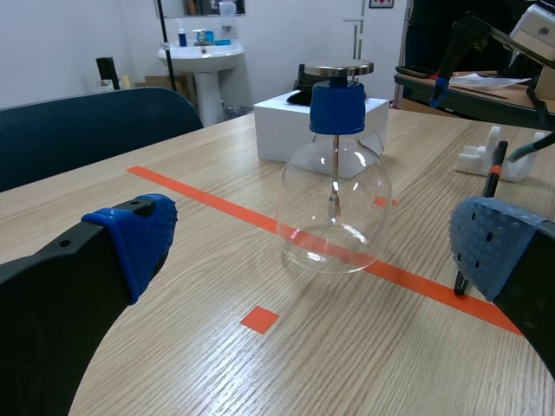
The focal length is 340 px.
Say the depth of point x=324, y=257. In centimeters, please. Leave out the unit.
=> 25.8
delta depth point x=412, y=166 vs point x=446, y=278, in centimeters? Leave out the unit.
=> 20.3
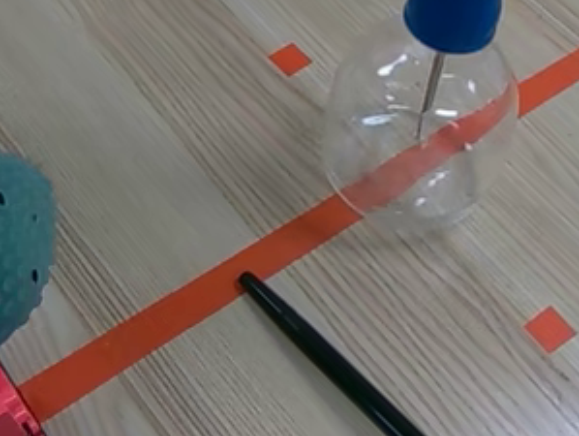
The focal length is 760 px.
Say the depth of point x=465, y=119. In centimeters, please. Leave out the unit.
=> 32.9
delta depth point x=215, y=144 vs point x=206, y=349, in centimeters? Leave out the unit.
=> 6.2
